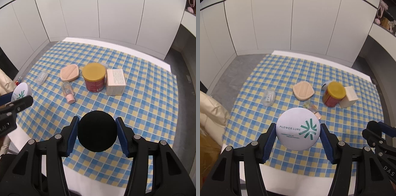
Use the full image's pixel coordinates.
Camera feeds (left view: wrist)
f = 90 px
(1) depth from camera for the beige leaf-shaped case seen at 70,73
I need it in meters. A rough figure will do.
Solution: 0.27
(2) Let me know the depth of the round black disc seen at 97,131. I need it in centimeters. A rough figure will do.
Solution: 11
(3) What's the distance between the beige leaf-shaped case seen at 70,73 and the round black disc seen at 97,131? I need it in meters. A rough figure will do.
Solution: 0.21
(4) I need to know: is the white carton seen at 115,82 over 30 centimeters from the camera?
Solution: no
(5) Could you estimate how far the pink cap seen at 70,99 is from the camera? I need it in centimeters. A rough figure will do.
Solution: 23
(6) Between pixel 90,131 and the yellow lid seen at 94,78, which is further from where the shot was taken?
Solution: yellow lid seen at 94,78
